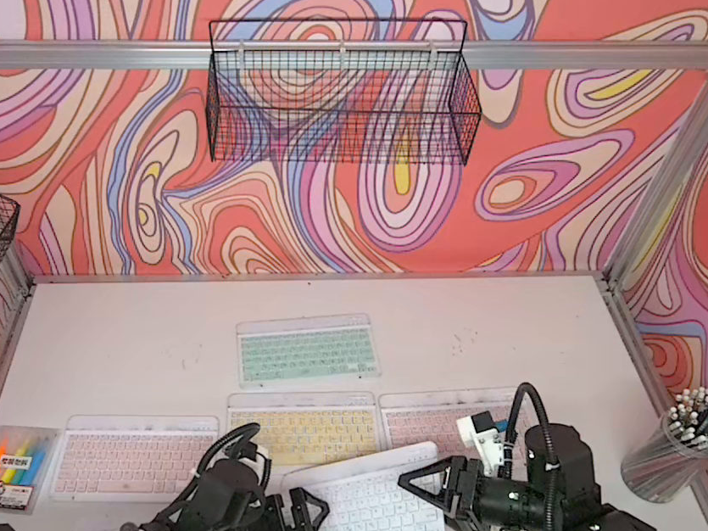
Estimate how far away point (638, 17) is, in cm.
89.5
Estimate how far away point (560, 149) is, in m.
1.05
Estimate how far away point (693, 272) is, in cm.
103.3
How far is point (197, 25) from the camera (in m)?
0.90
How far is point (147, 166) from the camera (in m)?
1.08
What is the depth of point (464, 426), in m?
0.80
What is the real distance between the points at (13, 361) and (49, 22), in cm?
56.1
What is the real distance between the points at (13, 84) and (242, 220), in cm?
43.2
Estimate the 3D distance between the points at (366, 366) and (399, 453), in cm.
25.0
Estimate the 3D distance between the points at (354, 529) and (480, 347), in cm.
45.0
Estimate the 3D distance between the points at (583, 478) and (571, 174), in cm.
64.6
